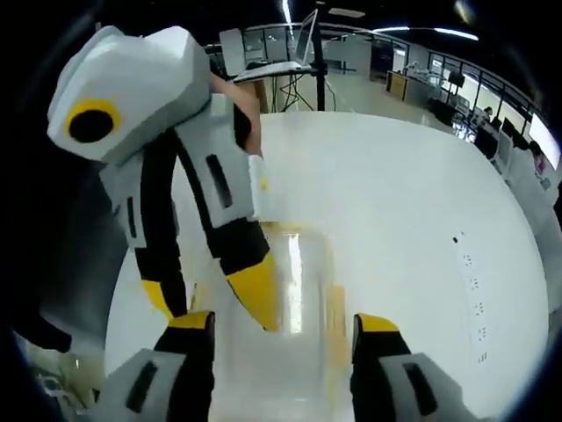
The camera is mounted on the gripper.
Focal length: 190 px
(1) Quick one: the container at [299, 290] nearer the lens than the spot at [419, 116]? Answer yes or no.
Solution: yes
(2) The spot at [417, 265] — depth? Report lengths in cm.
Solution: 19.8 centimeters or so.
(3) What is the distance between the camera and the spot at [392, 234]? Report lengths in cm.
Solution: It's 23.2 centimeters away.
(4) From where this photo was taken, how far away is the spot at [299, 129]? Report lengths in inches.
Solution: Close to 17.1 inches.
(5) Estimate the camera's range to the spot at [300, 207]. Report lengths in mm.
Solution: It's roughly 275 millimeters from the lens.
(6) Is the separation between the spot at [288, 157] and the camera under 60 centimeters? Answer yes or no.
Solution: yes
